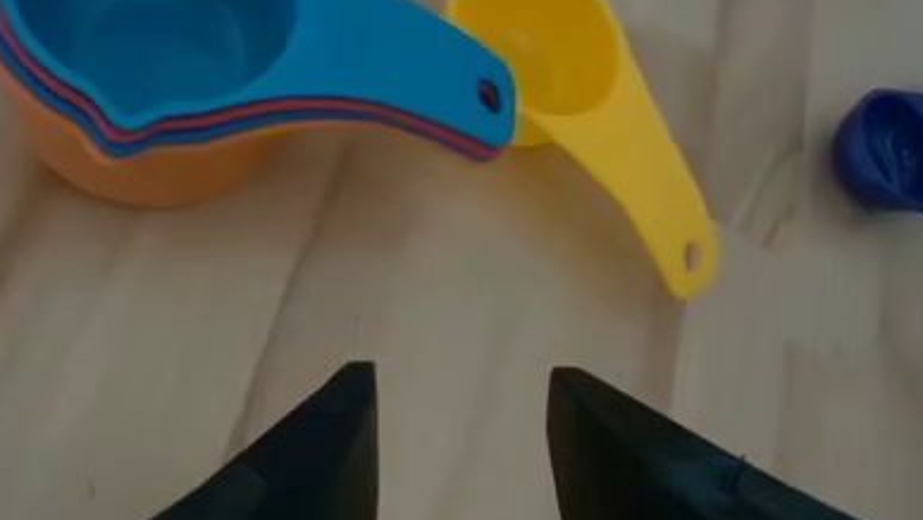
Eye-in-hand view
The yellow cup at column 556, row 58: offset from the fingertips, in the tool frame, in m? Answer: It's 0.045 m right, 0.033 m up and 0.197 m forward.
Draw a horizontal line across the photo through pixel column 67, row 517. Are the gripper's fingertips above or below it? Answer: The gripper's fingertips appear above pixel column 67, row 517 in the photo.
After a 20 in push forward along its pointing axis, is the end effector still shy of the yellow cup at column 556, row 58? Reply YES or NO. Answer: NO
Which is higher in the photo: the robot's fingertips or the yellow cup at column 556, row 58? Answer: The yellow cup at column 556, row 58 is higher in the photo.
